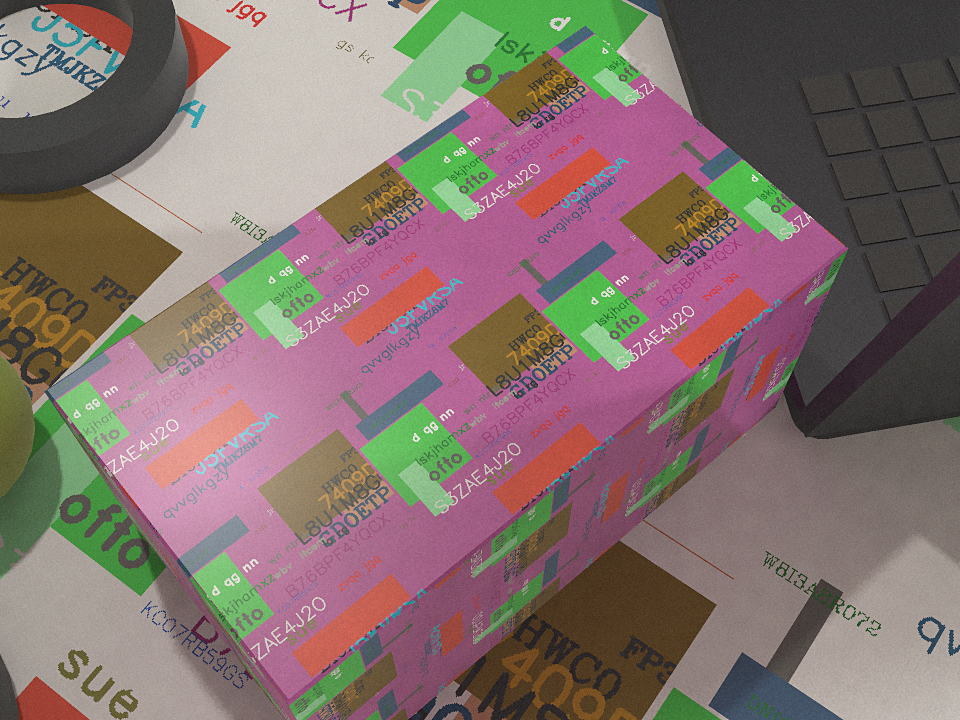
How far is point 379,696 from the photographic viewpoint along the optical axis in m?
0.332

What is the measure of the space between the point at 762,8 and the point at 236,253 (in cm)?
21.9

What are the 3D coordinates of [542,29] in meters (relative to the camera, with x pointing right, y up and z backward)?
(0.024, 0.128, -0.499)

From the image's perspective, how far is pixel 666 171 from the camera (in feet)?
1.142

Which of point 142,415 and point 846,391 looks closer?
point 142,415

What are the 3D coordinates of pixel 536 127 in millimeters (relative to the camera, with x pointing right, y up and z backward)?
(16, 64, -355)

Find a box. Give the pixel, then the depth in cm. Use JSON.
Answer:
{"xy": [455, 382], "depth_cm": 31.8}

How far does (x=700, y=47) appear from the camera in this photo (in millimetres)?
479

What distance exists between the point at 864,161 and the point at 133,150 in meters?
0.262

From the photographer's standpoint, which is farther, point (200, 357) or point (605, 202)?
point (605, 202)

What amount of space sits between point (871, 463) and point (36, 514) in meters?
0.266

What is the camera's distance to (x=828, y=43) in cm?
48.0

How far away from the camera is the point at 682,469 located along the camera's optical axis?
0.390 meters

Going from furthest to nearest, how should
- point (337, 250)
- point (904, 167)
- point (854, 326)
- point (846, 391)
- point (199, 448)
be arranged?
point (904, 167) > point (854, 326) > point (846, 391) > point (337, 250) > point (199, 448)

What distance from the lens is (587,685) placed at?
380mm

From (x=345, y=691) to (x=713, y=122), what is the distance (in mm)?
255

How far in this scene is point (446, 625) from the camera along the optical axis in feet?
1.074

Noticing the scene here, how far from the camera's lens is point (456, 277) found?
1.091 feet
